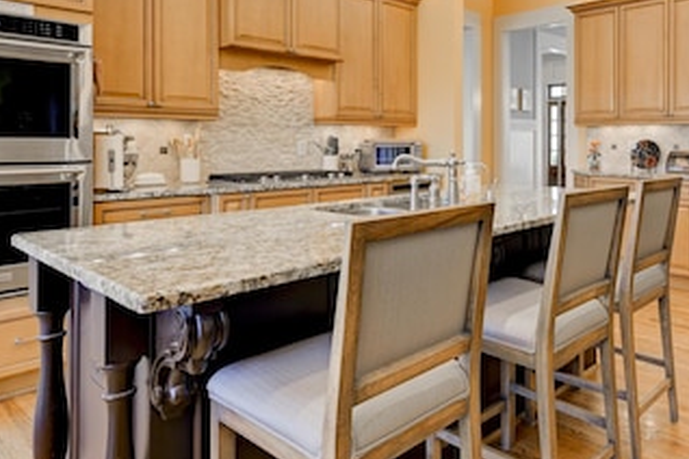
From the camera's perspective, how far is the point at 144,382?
4.80 ft

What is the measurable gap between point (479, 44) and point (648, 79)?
1.95 meters

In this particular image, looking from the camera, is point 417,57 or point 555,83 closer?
point 417,57

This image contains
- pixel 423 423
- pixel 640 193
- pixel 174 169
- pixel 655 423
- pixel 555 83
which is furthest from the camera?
pixel 555 83

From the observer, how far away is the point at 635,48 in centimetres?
431

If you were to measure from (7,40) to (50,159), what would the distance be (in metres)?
0.56

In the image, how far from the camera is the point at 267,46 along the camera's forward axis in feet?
12.9

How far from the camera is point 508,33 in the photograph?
18.7ft

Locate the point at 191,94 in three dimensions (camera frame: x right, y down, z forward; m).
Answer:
(-0.91, -0.88, 3.72)

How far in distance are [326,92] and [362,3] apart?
0.79m

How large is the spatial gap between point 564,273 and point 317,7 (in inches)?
126

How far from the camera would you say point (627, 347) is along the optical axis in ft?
6.17

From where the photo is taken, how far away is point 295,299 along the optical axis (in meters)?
1.60

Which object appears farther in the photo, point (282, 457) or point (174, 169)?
point (174, 169)

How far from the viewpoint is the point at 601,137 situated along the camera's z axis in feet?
16.7

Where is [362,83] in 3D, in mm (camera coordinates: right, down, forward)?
(174, -1218, 4570)

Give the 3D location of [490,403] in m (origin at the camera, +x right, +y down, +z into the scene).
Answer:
(0.60, 0.67, 2.27)

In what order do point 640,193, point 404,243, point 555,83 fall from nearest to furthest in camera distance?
point 404,243, point 640,193, point 555,83

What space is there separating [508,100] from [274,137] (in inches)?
107

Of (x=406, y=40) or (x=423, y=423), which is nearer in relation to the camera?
(x=423, y=423)

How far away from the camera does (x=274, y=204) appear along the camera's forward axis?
145 inches

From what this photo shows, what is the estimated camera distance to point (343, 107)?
450 centimetres

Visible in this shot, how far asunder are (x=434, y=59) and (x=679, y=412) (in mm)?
3325
